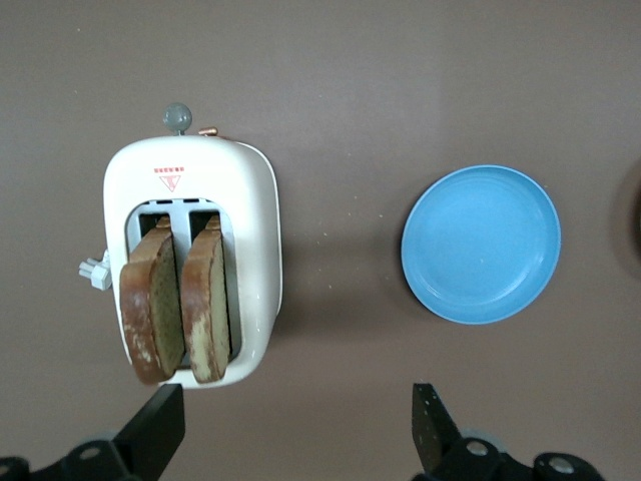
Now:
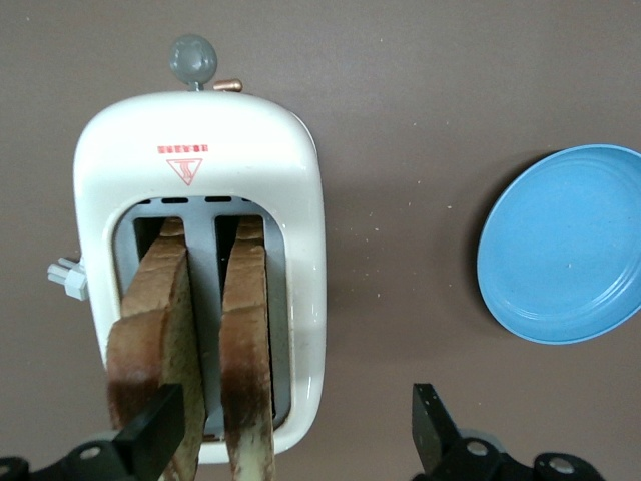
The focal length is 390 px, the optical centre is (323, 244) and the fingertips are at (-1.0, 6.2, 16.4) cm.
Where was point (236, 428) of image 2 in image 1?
[189, 320]
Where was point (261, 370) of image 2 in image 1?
[204, 288]
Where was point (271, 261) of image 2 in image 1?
[226, 240]
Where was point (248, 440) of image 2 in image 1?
[197, 330]
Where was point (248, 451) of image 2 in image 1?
[198, 338]
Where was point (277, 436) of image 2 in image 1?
[231, 365]
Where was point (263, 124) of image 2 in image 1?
[218, 154]
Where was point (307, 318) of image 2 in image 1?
[250, 278]
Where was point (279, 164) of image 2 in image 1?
[229, 178]
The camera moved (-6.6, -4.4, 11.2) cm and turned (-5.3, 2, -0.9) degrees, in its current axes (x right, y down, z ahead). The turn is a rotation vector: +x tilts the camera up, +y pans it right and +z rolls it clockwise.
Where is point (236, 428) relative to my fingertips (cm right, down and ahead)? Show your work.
Match in image 1: (189, 320)
Lens distortion: small
With the camera's turn undone = (189, 320) rotated by (5.3, -2, 0.9) degrees = (175, 282)
Shift in y = 282 − 428 = -146 px
Pixels from centre = 282 − 244 = 38 px
Depth = (focal length × move down − pixels from centre × move ahead) / shift = (390 × (-4.4) − 38 × 11.2) / (-146) = (-1716 − 425.6) / (-146) = -2141.6 / (-146) = 14.7 cm
Right of the camera = (x − centre x) × depth / focal length = (236 − 323) × 14.7 / 390 = -3.3 cm
Down from the camera = (y − centre y) × depth / focal length = (428 − 244) × 14.7 / 390 = 6.9 cm
From the fingertips = (right, down, depth) − fingertips = (-3.3, 6.9, 14.7) − (-1.0, 6.2, 16.4) = (-2.3, 0.7, -1.7) cm
Would closing now pinch that exact spot? maybe
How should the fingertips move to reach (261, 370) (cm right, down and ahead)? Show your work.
Match in image 1: (204, 288)
Lens distortion: small
With the camera's turn undone = (204, 288) rotated by (5.3, -2, 0.9) degrees = (189, 250)
Shift in y = 250 − 370 = -120 px
Pixels from centre = 250 − 244 = 6 px
Depth = (focal length × move down − pixels from centre × move ahead) / shift = (390 × (-4.4) − 6 × 11.2) / (-120) = (-1716 − 67.2) / (-120) = -1783.2 / (-120) = 14.9 cm
Right of the camera = (x − centre x) × depth / focal length = (261 − 323) × 14.9 / 390 = -2.4 cm
Down from the camera = (y − centre y) × depth / focal length = (370 − 244) × 14.9 / 390 = 4.8 cm
From the fingertips = (right, down, depth) − fingertips = (-2.4, 4.8, 14.9) − (-1.0, 6.2, 16.4) = (-1.4, -1.4, -1.5) cm
Would closing now pinch that exact spot? maybe
